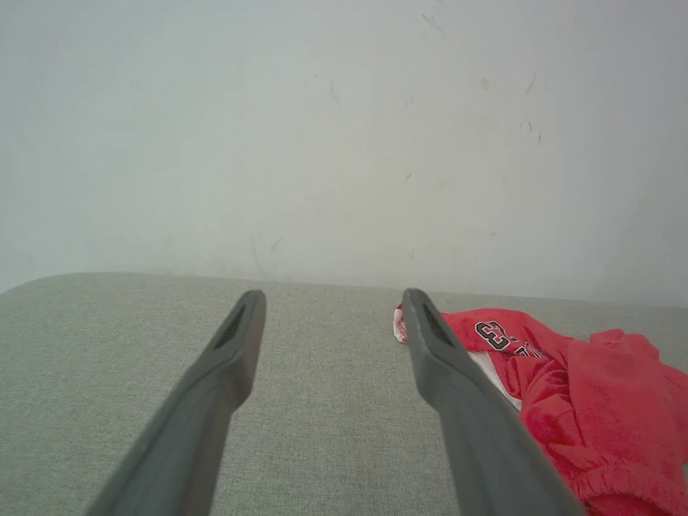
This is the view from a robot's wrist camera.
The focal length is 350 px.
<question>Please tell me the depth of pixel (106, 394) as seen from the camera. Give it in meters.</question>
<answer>0.275m from the camera.</answer>
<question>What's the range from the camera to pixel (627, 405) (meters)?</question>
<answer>0.207m or so.</answer>
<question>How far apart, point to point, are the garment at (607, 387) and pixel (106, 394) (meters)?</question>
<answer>Straight line: 0.358m.</answer>
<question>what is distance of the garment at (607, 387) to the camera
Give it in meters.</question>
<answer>Somewhere near 0.222m.</answer>
